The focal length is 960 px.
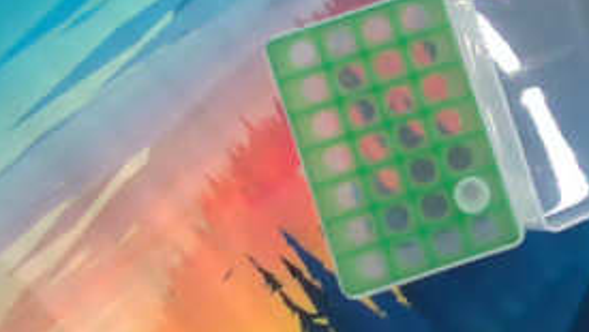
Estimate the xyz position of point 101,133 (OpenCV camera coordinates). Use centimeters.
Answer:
(-11.2, -2.0, 59.9)

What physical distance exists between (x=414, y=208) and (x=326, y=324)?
166 millimetres

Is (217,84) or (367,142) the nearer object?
(367,142)

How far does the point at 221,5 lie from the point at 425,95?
0.637 feet

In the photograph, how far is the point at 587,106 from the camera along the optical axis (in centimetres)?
50.1

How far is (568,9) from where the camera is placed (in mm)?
496

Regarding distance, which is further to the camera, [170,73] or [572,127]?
[170,73]

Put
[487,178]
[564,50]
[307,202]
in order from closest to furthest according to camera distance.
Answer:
[487,178]
[564,50]
[307,202]

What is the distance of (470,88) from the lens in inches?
16.86

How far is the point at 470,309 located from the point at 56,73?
28.2 centimetres

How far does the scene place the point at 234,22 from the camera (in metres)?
0.584

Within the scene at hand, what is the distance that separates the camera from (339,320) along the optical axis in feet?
1.898

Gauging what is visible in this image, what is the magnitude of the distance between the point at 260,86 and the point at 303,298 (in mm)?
128

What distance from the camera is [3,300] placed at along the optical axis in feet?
2.001

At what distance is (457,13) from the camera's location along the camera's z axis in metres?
0.431

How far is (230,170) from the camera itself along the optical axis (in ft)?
1.927

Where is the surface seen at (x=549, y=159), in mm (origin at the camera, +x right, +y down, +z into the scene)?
(136, -3, 508)

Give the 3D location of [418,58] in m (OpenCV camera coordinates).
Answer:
(0.055, -0.048, 0.432)

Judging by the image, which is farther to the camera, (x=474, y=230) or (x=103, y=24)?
(x=103, y=24)

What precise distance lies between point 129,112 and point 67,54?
50 mm

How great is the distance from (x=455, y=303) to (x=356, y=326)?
6.0cm

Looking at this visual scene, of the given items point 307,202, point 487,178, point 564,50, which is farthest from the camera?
point 307,202

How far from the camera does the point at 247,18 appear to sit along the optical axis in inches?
22.94
